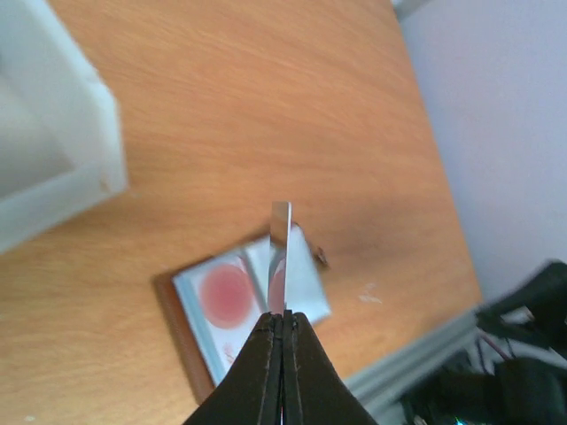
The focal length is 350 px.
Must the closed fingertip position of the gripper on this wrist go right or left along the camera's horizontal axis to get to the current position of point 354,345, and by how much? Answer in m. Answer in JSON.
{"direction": "right", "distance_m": 0.082}

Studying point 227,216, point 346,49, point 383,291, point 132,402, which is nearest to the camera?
point 132,402

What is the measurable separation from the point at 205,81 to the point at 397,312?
36.9 cm

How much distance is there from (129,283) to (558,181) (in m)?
0.72

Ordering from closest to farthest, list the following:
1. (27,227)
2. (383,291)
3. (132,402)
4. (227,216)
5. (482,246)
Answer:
(27,227), (132,402), (227,216), (383,291), (482,246)

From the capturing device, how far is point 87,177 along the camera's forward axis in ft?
0.69

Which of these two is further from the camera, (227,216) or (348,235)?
(348,235)

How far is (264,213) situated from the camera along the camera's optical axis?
0.35 metres

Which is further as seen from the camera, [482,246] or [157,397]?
[482,246]

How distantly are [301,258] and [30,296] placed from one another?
21.1 cm

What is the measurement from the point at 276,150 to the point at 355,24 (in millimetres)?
388

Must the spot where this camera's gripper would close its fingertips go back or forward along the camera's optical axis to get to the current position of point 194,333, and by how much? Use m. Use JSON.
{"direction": "forward", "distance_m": 0.164}

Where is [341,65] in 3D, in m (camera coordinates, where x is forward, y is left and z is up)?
(0.550, -0.097, 0.231)

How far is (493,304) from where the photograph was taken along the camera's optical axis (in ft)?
0.76

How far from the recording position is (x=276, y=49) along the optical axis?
1.468ft

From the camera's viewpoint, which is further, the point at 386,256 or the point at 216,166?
the point at 386,256

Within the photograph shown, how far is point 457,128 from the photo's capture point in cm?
73.8

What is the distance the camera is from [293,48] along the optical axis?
473 millimetres

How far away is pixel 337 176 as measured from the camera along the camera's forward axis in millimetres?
455

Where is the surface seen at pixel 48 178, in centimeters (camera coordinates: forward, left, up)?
(23.0, 15.6, 2.1)

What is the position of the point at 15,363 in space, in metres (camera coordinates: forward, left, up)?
(0.196, 0.151, -0.088)

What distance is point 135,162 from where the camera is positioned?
27.8cm

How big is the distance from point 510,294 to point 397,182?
1.125ft

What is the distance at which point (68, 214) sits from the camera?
209 millimetres

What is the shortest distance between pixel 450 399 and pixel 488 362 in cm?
21.3

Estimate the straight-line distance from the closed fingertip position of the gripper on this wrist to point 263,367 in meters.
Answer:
0.03

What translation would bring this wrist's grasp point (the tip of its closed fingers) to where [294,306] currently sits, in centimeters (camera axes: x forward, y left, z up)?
(22.7, -1.2, -5.6)
